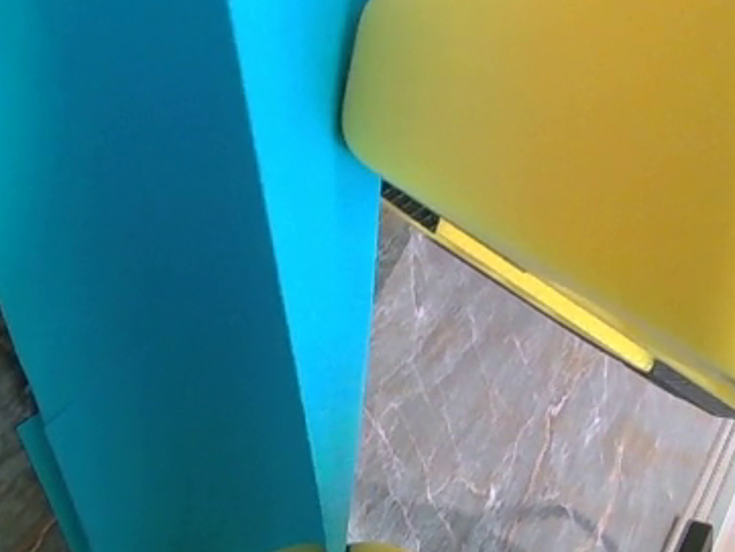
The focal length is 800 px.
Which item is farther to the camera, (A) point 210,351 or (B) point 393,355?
(B) point 393,355

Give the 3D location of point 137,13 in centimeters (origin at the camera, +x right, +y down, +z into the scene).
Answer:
(-1.7, -2.0, 6.0)

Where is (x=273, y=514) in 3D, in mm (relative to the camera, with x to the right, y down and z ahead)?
(-10, 25, 84)

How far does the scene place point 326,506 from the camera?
0.085 meters

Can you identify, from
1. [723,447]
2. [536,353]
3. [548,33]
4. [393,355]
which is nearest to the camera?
[548,33]

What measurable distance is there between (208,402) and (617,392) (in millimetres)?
206

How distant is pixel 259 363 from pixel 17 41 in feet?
0.113

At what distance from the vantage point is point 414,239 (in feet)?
0.431

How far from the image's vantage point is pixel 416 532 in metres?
0.146

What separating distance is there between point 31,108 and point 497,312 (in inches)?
4.64

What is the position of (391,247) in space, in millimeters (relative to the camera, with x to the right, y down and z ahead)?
(4, -4, 125)

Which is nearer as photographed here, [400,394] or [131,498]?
[131,498]

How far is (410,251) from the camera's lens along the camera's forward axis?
0.428 ft

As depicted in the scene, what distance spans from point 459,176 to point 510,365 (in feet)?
0.390

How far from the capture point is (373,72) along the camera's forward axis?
0.066m

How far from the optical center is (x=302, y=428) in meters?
0.080

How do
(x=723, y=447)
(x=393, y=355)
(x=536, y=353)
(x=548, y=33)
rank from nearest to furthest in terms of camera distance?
(x=548, y=33)
(x=393, y=355)
(x=536, y=353)
(x=723, y=447)

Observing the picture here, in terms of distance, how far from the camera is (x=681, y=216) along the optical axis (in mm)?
52

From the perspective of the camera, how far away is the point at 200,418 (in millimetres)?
76

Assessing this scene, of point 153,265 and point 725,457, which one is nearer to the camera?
point 153,265

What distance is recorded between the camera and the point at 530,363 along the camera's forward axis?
0.608ft

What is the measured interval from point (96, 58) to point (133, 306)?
0.022 metres
